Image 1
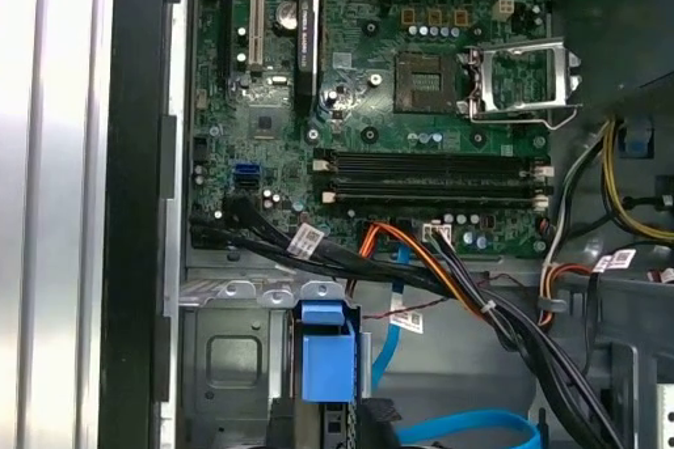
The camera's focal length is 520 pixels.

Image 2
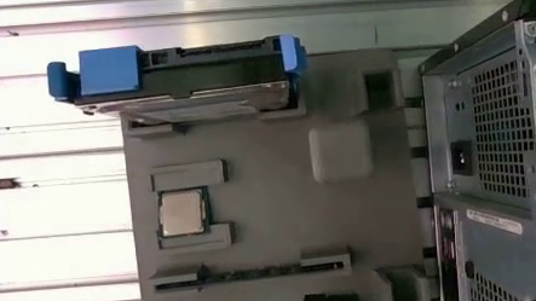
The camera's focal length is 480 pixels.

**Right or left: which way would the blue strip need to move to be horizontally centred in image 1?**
left

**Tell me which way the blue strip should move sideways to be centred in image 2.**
right

